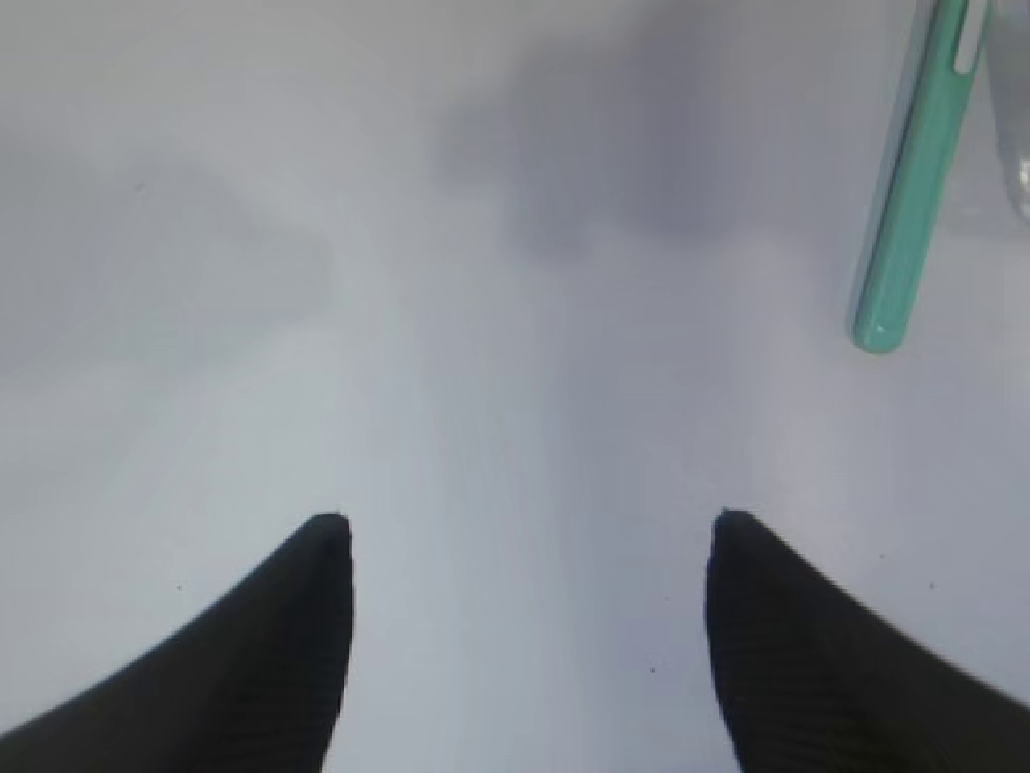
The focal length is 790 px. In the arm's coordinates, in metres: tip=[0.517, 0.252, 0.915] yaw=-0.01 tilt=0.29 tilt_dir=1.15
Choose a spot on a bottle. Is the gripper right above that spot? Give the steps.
Bottle: at (1009, 28)
Where the gripper would land: (474, 422)
Gap right in the picture ≈ 0.178 m
Gap up in the picture ≈ 0.132 m
Picture right, in the arm's axes = (cos(yaw), sin(yaw)) = (cos(-0.01), sin(-0.01)) = (1.000, -0.010)
Picture up, in the arm's axes = (-sin(yaw), cos(yaw)) = (0.010, 1.000)
Move = gap right × picture right + gap up × picture up = 0.178 × (1.000, -0.010) + 0.132 × (0.010, 1.000) = (0.179, 0.130) m
New position = tip + move = (0.517, 0.252) + (0.179, 0.130) = (0.696, 0.382) m
Length of the move = √(0.179² + 0.130²) = 0.221 m
Lined up (within 0.02 m)? 0.221 ≥ 0.02, so no
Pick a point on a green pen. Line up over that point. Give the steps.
Green pen: at (950, 60)
Where the gripper would land: (474, 422)
Gap right in the picture ≈ 0.150 m
Gap up in the picture ≈ 0.118 m
Picture right, in the arm's axes = (cos(yaw), sin(yaw)) = (cos(-0.01), sin(-0.01)) = (1.000, -0.010)
Picture up, in the arm's axes = (-sin(yaw), cos(yaw)) = (0.010, 1.000)
Move = gap right × picture right + gap up × picture up = 0.150 × (1.000, -0.010) + 0.118 × (0.010, 1.000) = (0.151, 0.116) m
New position = tip + move = (0.517, 0.252) + (0.151, 0.116) = (0.668, 0.368) m
Length of the move = √(0.151² + 0.116²) = 0.190 m
Lined up before moving (within 0.02 m)? 0.190 ≥ 0.02, so no
